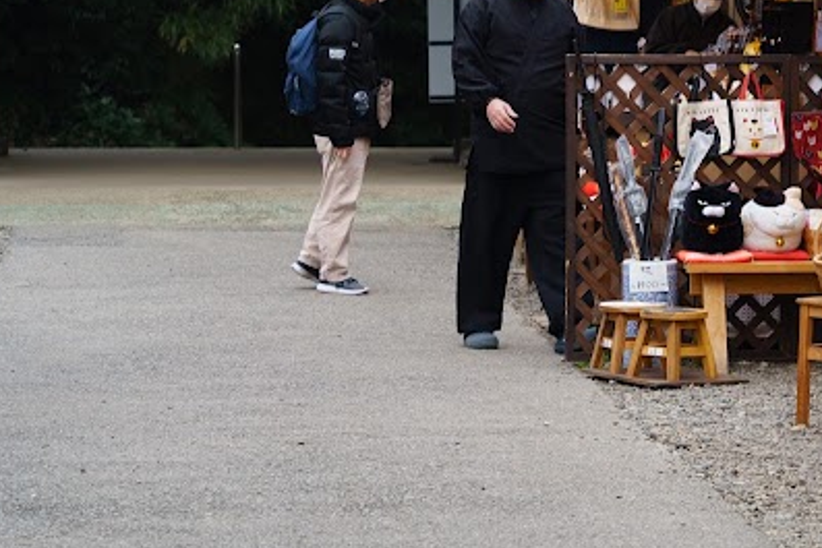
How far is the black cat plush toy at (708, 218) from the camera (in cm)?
1135.9
